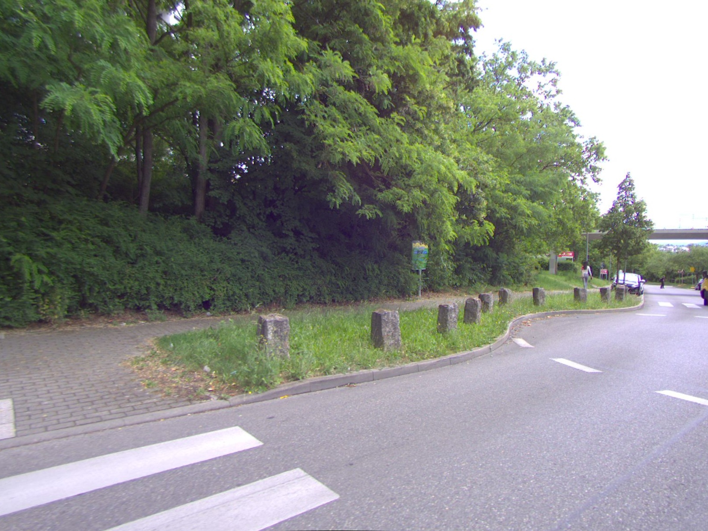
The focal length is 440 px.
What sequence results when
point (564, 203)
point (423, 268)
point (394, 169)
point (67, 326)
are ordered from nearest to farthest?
1. point (67, 326)
2. point (394, 169)
3. point (423, 268)
4. point (564, 203)

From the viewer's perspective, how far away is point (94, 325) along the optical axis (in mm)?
7128

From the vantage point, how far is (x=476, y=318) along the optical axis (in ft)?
32.4

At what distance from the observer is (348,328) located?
24.4ft

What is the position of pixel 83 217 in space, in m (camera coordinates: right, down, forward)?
(-5.05, -0.87, 7.95)

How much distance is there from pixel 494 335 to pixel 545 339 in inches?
50.2

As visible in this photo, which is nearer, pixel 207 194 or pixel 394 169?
pixel 394 169

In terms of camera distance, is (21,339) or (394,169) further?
(394,169)

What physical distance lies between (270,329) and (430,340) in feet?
9.29

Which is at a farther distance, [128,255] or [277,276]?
[277,276]

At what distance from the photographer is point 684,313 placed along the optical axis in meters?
15.0

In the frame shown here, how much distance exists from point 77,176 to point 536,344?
1018cm

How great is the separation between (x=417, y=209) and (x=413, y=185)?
2303mm

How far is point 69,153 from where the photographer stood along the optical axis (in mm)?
8431

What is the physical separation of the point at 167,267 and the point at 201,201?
3.31m

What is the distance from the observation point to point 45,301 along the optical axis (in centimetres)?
694

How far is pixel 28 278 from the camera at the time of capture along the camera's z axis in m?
6.77

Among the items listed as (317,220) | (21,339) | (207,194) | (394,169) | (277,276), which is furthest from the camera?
(317,220)

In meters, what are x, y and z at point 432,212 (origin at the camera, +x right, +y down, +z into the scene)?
(1.83, -1.17, 10.18)

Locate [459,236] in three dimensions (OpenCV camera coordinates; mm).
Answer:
(3051, -820, 12702)

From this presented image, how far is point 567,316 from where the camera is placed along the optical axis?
13.1m

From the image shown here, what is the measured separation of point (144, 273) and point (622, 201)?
91.5 feet

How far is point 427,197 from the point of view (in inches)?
374
